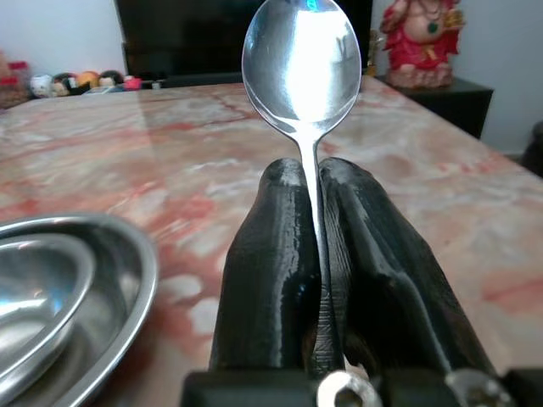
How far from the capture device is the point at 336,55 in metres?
0.114

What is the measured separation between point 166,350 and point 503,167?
0.394 m

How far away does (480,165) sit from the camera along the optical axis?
391mm

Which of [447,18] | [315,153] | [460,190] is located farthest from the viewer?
[447,18]

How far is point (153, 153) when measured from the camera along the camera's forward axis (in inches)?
18.53

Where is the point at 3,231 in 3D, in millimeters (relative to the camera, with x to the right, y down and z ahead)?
(-162, 19, 207)

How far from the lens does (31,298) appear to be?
194 millimetres

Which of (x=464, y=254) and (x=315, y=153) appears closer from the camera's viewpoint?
(x=315, y=153)

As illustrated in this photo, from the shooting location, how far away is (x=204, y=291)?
0.760ft

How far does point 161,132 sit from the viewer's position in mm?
553

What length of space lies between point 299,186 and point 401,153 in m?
0.377

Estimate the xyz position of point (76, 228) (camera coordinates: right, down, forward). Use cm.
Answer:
(-12.5, 1.8, 21.9)

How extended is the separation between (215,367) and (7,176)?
47.7 cm

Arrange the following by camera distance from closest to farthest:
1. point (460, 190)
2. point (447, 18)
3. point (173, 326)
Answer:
point (173, 326) → point (460, 190) → point (447, 18)

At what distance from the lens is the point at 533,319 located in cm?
20.2

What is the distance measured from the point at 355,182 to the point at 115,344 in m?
0.123

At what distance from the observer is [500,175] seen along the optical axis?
0.368m

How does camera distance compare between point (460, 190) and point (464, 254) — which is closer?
point (464, 254)

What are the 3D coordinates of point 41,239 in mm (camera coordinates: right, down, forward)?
(-140, 24, 207)

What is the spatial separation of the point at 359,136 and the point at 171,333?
0.378 m

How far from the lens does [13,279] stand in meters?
0.193

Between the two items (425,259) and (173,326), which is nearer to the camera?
(425,259)

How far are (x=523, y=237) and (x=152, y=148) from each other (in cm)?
43.9
